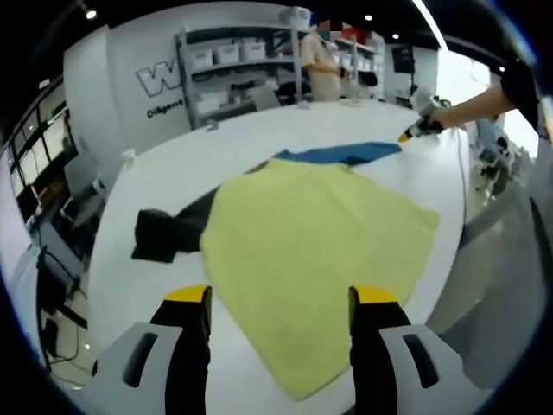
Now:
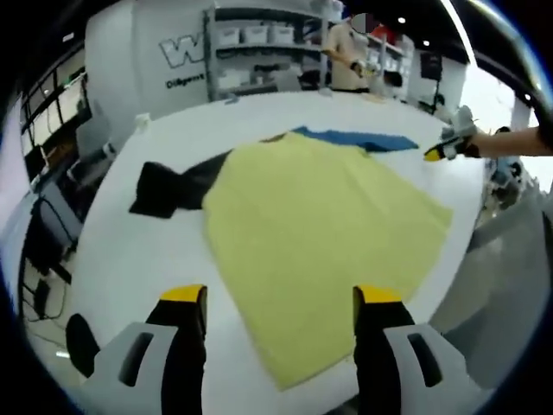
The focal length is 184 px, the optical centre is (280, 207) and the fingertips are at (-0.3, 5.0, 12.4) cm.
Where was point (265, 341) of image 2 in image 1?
[271, 358]
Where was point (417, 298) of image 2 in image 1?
[411, 303]
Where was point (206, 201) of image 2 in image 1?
[202, 241]
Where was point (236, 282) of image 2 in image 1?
[239, 312]
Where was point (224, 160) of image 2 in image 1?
[213, 198]
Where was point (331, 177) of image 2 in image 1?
[316, 201]
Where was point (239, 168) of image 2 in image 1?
[229, 204]
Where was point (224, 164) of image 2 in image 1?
[214, 202]
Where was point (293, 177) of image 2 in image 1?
[280, 207]
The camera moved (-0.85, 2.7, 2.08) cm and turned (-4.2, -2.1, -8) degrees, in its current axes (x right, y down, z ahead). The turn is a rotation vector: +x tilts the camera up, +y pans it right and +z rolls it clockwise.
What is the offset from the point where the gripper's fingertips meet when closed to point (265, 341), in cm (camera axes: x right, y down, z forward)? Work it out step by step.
Match in image 1: (271, 358)
Lens distortion: too large to triangulate
Estimated depth ≈ 13.4 cm
Right of the camera ≈ -1.4 cm
Down from the camera ≈ 12.1 cm
From the fingertips = (right, down, depth) − fingertips = (-1.4, 12.1, 13.4) − (-0.3, 5.0, 12.4) = (-1.1, 7.1, 1.0) cm
Between the fingers? no
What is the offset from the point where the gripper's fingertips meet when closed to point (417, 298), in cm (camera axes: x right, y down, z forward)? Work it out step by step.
Match in image 1: (411, 303)
Lens distortion: too large to triangulate
Estimated depth ≈ 15.1 cm
Right of the camera ≈ 16.1 cm
Down from the camera ≈ 10.6 cm
From the fingertips = (right, down, depth) − fingertips = (16.1, 10.6, 15.1) − (-0.3, 5.0, 12.4) = (16.4, 5.6, 2.7) cm
Between the fingers? no
